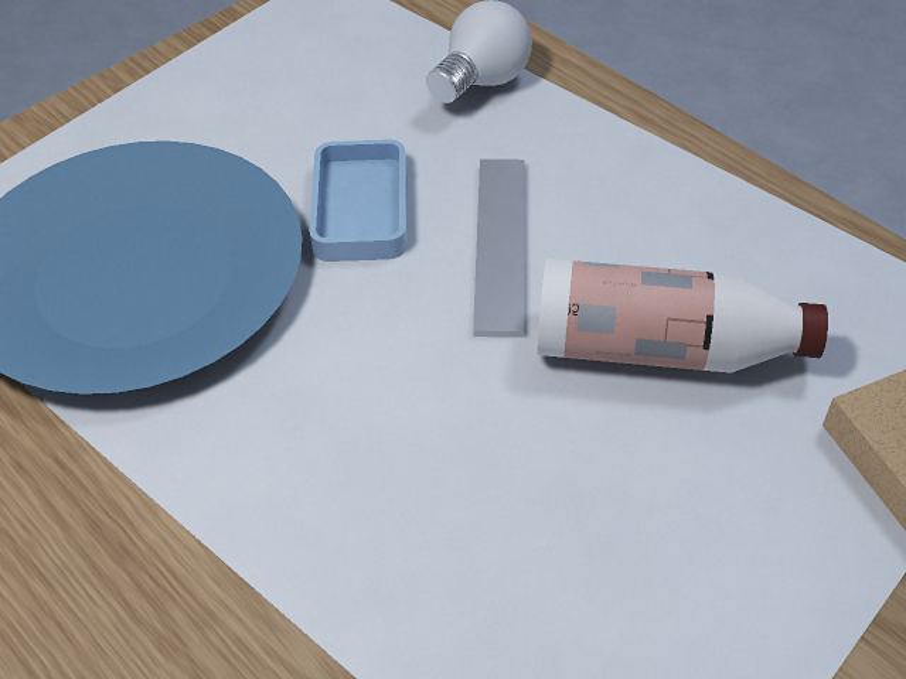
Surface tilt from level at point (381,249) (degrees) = 90
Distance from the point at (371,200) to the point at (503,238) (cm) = 9.3
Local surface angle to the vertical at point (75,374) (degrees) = 70
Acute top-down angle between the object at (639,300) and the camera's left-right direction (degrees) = 8
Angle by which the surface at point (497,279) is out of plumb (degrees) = 90
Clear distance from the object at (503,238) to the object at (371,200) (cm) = 4.4
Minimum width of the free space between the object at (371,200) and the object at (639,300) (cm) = 9.6
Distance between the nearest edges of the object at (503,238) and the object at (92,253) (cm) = 10.6
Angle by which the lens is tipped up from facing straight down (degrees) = 40
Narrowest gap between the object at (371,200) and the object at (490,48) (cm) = 4.9
